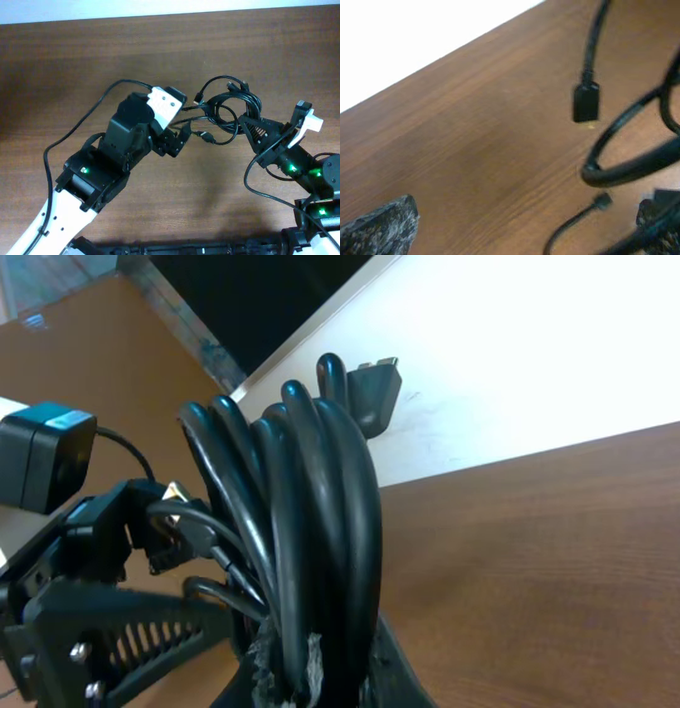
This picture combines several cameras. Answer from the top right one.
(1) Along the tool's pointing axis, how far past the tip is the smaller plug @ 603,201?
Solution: 7.9in
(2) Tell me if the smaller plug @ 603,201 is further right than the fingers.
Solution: Yes
